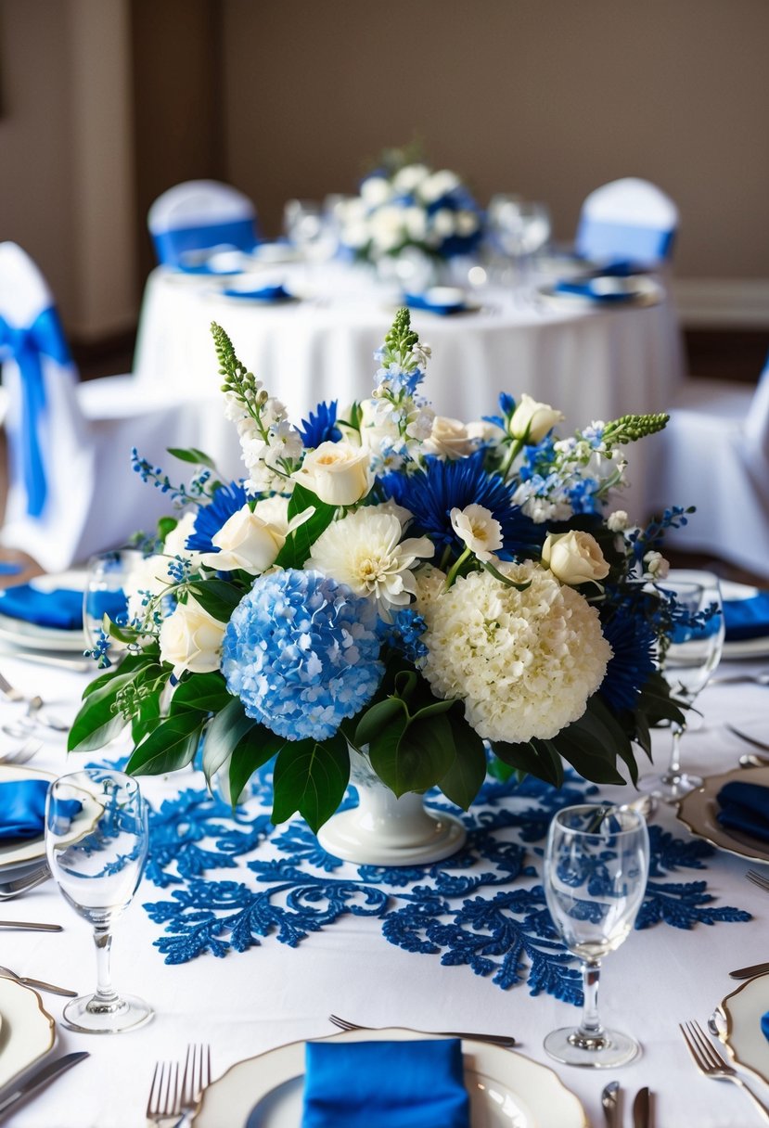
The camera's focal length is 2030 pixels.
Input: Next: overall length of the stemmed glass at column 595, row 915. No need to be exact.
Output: 0.2 m, roughly.
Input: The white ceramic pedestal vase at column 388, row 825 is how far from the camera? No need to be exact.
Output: About 1.7 m from the camera.
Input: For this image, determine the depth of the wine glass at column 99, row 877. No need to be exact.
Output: The wine glass at column 99, row 877 sits about 1.4 m away.
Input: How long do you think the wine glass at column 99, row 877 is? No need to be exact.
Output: My estimate is 0.2 m.
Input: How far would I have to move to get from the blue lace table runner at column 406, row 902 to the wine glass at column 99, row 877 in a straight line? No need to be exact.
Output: Somewhere around 0.3 m.
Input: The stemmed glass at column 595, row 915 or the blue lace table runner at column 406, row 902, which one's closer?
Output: The closer one is the stemmed glass.
